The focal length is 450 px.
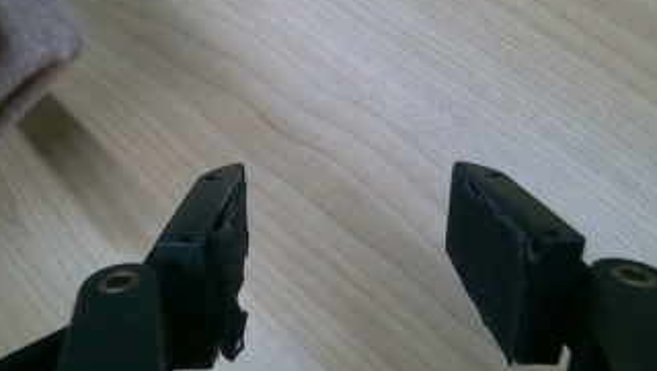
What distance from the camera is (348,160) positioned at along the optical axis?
7.23 inches

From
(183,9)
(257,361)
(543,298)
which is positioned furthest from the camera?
(183,9)

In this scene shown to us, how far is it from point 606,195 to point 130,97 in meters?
0.203

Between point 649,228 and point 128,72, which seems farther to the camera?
point 128,72

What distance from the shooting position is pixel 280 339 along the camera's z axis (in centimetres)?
16.7

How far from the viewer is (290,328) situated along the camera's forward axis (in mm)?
168

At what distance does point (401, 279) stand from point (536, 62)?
107 mm

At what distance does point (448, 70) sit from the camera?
0.623 ft

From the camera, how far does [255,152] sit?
18.8cm

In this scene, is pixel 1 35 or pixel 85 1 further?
pixel 85 1

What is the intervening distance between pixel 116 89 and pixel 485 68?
167mm

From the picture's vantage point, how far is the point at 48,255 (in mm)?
185

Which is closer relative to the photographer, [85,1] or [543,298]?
[543,298]

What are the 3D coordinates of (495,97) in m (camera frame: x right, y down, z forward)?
(0.069, -0.037, 0.185)

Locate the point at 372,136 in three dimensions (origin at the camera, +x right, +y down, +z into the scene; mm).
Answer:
(18, -21, 185)

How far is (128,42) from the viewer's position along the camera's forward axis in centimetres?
21.1

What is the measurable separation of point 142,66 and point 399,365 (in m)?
0.171

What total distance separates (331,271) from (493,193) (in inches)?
3.83

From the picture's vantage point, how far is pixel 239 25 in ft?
0.678

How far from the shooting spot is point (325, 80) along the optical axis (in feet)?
0.638

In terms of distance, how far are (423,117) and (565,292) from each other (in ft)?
0.397

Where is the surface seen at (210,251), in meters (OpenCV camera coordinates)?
(-0.019, 0.011, 0.073)

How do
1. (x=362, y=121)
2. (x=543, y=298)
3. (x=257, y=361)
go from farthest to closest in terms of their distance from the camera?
(x=362, y=121) > (x=257, y=361) > (x=543, y=298)
